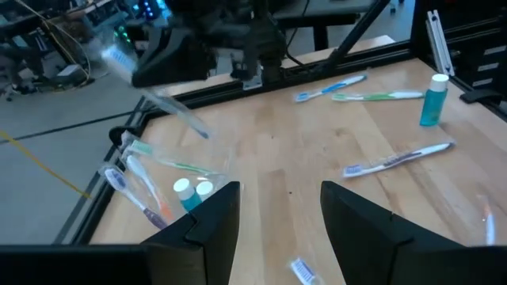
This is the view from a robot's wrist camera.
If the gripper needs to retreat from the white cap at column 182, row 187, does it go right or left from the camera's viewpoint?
right
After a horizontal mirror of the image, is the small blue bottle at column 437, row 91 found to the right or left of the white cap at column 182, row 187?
left
